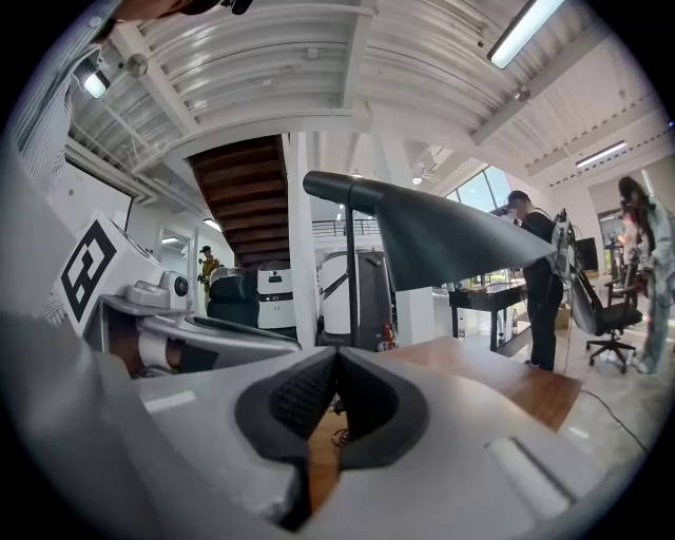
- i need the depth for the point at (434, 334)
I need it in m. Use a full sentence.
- From the viewpoint of this photo, the point at (434, 334) is 1.070 m away.
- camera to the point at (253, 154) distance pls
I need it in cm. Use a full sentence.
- The distance from the camera to the point at (253, 154) is 156.0 cm.
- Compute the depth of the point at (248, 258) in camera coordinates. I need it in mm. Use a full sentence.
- From where the picture was taken, the point at (248, 258) is about 2784 mm away.
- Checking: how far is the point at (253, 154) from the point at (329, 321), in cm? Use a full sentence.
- The point at (329, 321) lies at a distance from the point at (253, 154) of about 215.3 cm.
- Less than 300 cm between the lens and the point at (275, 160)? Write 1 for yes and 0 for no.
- 1
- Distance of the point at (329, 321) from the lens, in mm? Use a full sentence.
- The distance between the lens and the point at (329, 321) is 1593 mm.
